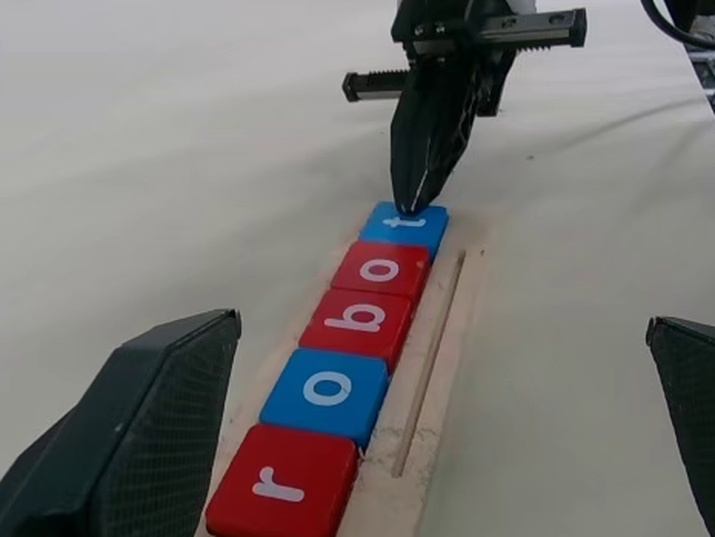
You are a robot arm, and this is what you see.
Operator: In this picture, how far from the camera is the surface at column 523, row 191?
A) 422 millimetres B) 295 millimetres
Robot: B) 295 millimetres
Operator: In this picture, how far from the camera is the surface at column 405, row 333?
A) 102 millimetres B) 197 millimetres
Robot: B) 197 millimetres
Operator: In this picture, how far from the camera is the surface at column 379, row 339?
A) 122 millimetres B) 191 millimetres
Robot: B) 191 millimetres
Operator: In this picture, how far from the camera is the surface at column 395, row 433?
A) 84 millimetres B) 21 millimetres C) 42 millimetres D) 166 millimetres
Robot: D) 166 millimetres
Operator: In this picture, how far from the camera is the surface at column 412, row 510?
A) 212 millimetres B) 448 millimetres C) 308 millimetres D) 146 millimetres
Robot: D) 146 millimetres
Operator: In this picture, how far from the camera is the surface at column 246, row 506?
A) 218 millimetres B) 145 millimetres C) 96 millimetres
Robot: B) 145 millimetres
